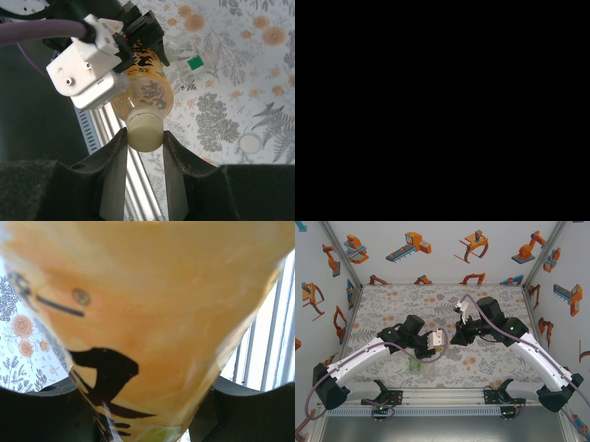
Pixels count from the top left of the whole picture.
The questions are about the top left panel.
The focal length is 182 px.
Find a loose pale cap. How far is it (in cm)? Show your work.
Location: (250, 143)
Endpoints: (242, 151), (257, 135)
Apparent span = √((257 − 242)² + (151 − 135)²) = 22 px
True span ≈ 4.5 cm
Distance from the camera = focal length × true span / apparent span = 182 × 4.5 / 22 = 37.2 cm
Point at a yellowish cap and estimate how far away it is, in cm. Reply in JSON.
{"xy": [145, 131], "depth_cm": 13.6}
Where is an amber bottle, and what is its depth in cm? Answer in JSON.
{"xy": [149, 95], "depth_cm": 16.5}
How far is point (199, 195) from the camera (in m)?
0.05
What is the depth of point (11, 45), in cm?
63.2
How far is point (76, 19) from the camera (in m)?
0.18
